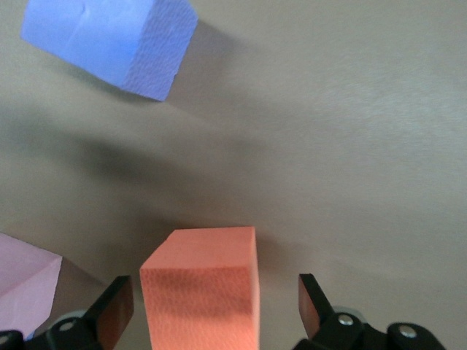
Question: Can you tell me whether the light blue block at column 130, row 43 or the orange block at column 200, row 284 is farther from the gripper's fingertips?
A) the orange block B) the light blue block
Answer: B) the light blue block

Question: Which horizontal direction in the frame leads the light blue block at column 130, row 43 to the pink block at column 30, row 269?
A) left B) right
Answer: A) left

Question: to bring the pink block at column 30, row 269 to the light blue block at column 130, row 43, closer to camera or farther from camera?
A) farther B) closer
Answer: B) closer

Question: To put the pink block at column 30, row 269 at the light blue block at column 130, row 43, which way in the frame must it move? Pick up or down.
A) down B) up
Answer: B) up

